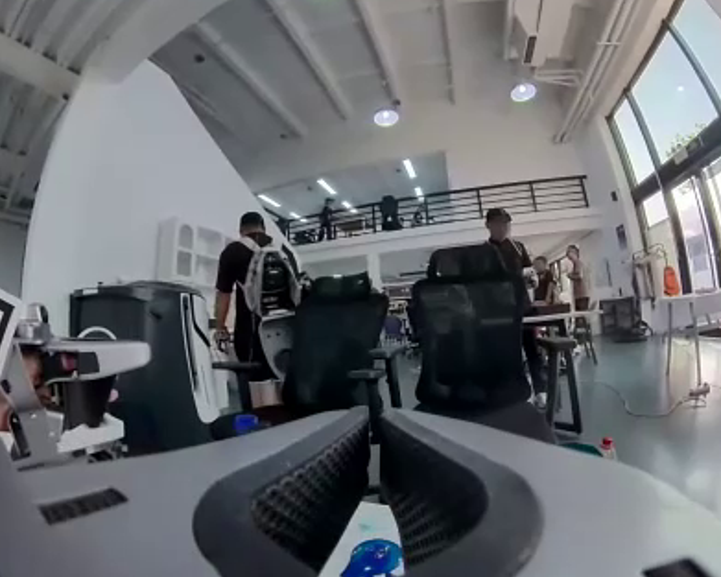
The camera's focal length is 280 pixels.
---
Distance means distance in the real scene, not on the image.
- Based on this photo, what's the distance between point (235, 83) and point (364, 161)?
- 3.68 m
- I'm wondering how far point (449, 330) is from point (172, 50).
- 7.29 m
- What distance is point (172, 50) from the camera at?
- 4.05 m
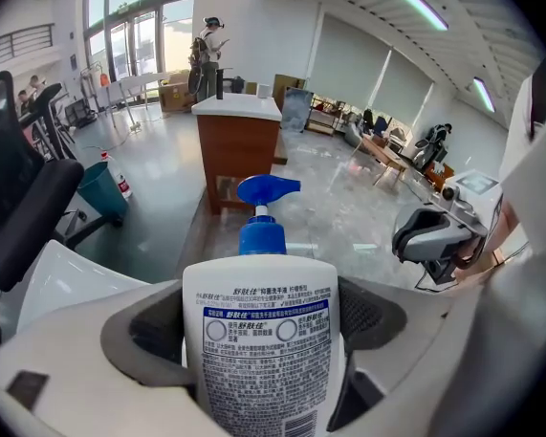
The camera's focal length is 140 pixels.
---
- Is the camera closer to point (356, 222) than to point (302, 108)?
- Yep
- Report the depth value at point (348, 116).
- 2.91 m
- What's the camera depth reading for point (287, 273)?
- 0.08 m
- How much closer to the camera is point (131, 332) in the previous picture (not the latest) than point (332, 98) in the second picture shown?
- 1.57 m
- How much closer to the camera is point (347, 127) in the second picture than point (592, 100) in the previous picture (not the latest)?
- 0.94 m
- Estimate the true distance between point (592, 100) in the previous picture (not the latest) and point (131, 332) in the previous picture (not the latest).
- 7.65 m
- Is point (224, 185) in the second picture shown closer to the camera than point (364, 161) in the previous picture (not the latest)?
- Yep
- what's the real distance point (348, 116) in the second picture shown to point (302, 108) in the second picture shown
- 1.40 m
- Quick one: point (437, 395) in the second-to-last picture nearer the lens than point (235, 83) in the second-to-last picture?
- Yep
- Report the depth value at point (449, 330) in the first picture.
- 1.23 m
